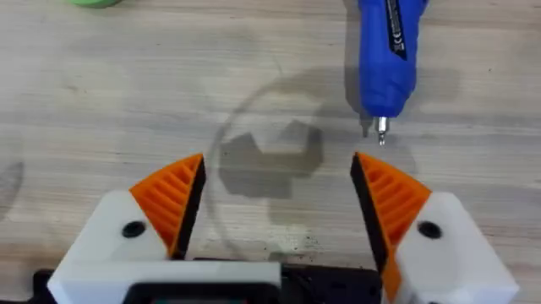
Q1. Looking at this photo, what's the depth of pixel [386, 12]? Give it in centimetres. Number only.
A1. 24.0

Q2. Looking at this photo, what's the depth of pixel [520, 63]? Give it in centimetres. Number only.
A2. 28.2

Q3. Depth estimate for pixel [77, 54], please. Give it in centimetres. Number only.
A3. 29.6

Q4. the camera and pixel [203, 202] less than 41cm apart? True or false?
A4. true

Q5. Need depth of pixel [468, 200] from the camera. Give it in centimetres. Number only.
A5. 30.5

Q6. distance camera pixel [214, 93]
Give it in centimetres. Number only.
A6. 29.7

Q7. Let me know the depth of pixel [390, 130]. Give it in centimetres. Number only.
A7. 29.7

